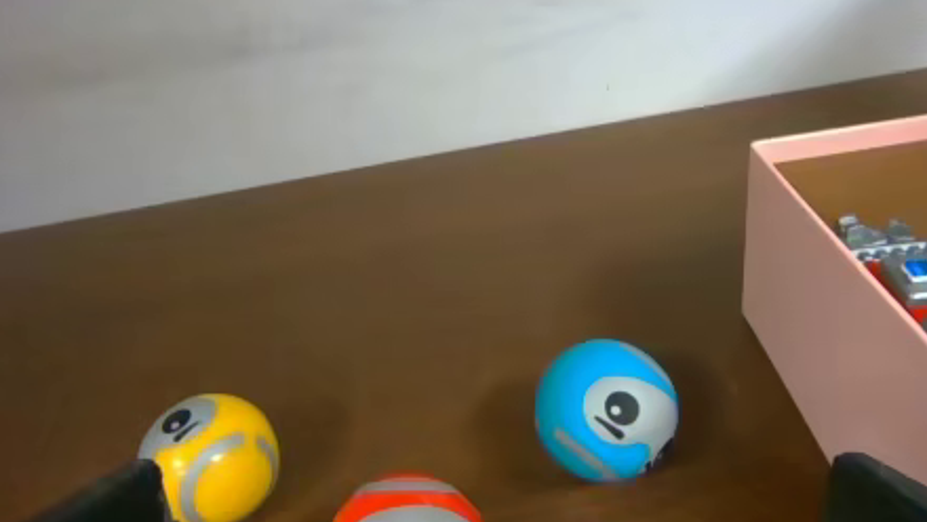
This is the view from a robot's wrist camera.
### Estimate the camera's range to the blue ball @ x=607, y=407.
(1) 0.133 meters (2) 0.187 meters (3) 0.263 meters
(3) 0.263 meters

### Measure the blue ball @ x=607, y=407 to the yellow ball @ x=209, y=443, straight line.
(1) 0.021 meters (2) 0.161 meters (3) 0.041 meters (4) 0.082 meters
(2) 0.161 meters

### What's the minimum gripper opening that fits around the blue ball @ x=607, y=407?
(1) 0.088 meters (2) 0.138 meters (3) 0.215 meters (4) 0.056 meters
(4) 0.056 meters

### Say the depth of the yellow ball @ x=209, y=443.
(1) 0.628 meters (2) 0.276 meters (3) 0.417 meters (4) 0.183 meters
(2) 0.276 meters

